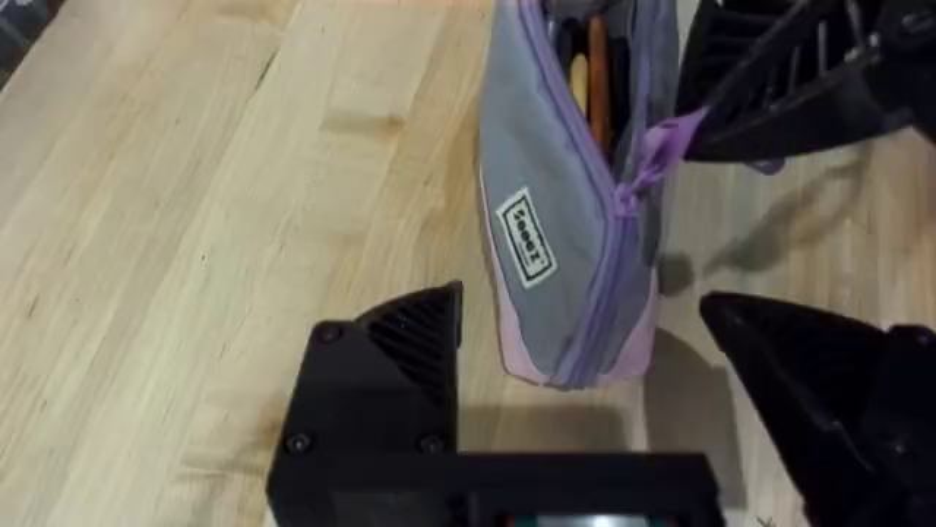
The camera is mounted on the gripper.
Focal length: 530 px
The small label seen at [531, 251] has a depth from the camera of 23 centimetres.
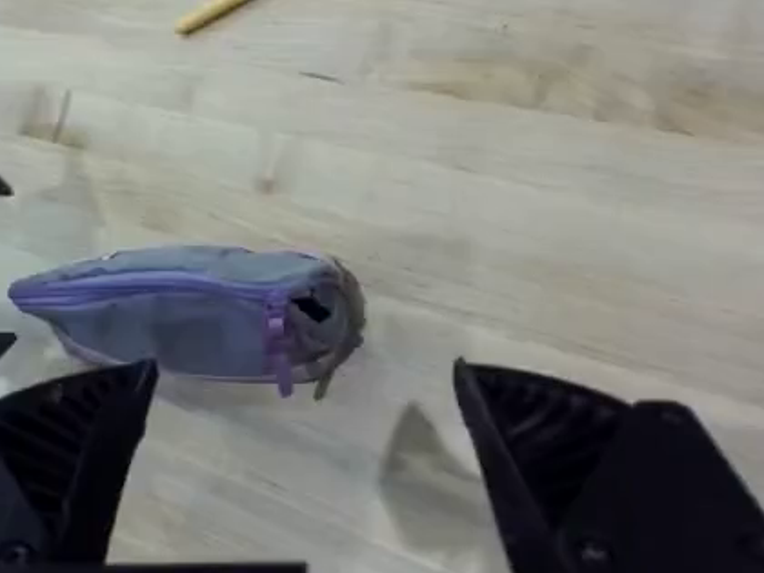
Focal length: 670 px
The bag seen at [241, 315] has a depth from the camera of 38 centimetres.
